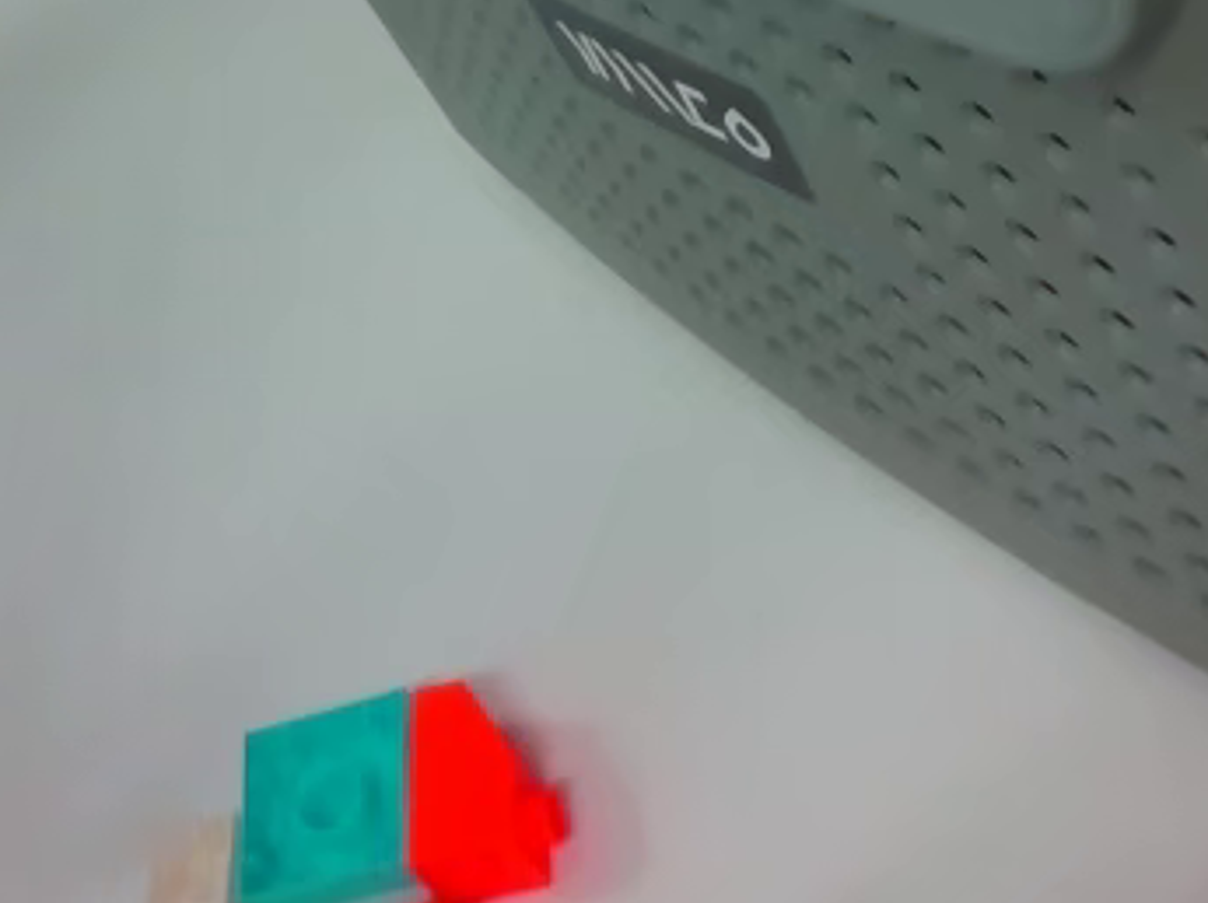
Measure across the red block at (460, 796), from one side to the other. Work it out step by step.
Physical size ~ 2.4 cm
Opposite edges: (407, 796), (558, 796)
Size in pixels = 558 - 407 = 151 px
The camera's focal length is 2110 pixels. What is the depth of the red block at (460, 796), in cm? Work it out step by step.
Distance = focal length * physical size / size in pixels = 2110 * 2.4 / 151 = 33.5 cm
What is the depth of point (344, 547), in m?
0.40
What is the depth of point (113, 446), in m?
0.44
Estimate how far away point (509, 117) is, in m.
0.38
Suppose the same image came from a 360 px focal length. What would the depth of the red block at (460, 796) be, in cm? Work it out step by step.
Distance = focal length * physical size / size in pixels = 360 * 2.4 / 151 = 5.7 cm
